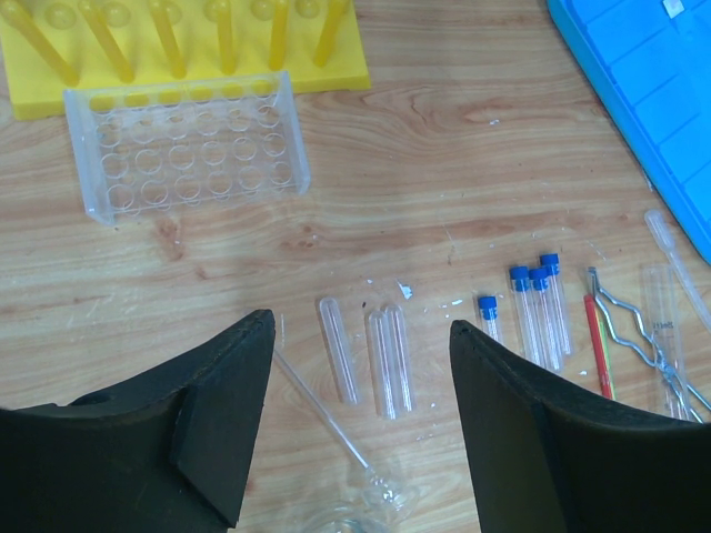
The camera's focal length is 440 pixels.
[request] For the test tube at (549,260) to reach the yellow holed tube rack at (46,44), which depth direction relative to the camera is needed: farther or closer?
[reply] closer
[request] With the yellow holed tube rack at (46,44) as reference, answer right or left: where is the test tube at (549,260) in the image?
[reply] right
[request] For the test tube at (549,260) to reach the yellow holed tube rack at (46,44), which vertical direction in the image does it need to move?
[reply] up
